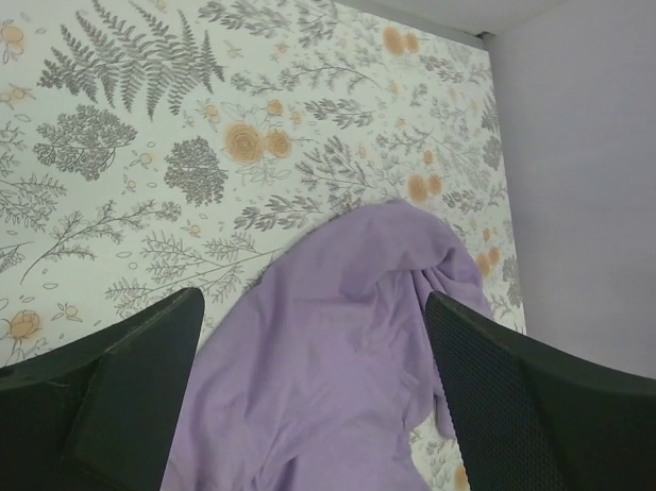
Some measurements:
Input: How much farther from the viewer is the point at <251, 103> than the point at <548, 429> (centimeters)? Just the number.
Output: 34.3
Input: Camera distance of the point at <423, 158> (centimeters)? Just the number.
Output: 58.3
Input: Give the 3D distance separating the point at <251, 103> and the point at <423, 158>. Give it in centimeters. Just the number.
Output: 26.9
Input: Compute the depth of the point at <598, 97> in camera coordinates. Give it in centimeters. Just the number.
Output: 64.6
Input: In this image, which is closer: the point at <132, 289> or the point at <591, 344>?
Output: point at <132, 289>
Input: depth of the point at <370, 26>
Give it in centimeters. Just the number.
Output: 53.8
